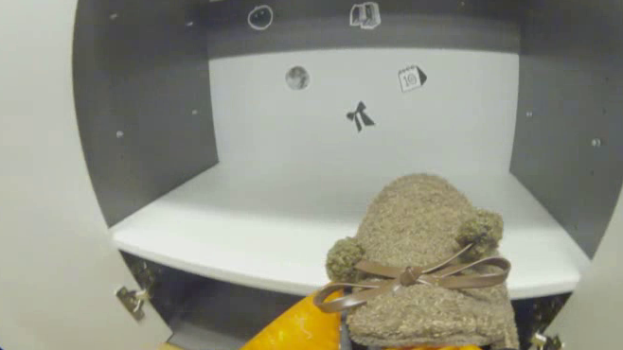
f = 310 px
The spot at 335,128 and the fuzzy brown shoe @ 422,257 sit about 14.4 inches from each other.
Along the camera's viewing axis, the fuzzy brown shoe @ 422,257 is 4.5 inches out.
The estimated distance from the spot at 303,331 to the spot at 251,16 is 19.0 inches.
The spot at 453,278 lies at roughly 4.0 inches from the camera.
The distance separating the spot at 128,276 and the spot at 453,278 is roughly 14.0 inches.
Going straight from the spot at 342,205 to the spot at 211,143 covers 11.1 inches.
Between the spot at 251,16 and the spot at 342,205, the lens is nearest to the spot at 342,205.
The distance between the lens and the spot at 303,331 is 4.1 inches.
